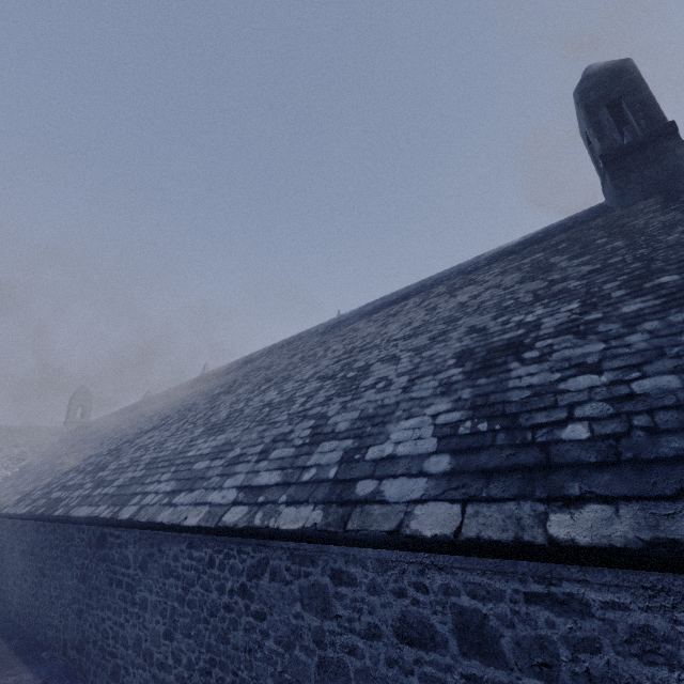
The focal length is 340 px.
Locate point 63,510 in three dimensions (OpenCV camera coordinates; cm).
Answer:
(-781, 472, 959)

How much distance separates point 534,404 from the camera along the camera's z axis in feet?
12.1

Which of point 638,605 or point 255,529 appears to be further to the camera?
point 255,529

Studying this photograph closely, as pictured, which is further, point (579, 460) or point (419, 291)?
point (419, 291)

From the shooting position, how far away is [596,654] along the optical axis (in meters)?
2.28

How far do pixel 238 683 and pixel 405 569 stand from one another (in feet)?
9.66

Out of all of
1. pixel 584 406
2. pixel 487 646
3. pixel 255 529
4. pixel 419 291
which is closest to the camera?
pixel 487 646

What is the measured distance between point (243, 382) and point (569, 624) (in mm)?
11204

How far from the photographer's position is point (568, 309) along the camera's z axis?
196 inches

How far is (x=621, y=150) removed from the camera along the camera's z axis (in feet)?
25.3

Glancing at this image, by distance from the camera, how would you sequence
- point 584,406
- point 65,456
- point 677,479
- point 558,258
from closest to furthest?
point 677,479
point 584,406
point 558,258
point 65,456

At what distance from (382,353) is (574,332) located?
12.0 feet

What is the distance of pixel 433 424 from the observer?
429cm

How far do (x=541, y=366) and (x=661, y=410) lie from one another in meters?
1.37

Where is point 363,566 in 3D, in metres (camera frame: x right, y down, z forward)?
(0.22, 2.29, 3.48)

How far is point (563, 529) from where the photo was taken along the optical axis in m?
2.43

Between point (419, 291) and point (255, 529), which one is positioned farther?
point (419, 291)

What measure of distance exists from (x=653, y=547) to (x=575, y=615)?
77 centimetres

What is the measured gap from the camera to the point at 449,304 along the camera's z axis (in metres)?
7.82

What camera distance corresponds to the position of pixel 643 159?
24.4 ft

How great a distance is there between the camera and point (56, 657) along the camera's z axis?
7754mm

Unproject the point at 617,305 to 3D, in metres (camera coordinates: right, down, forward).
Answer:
(3.58, -0.48, 4.45)

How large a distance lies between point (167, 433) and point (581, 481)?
1154 cm
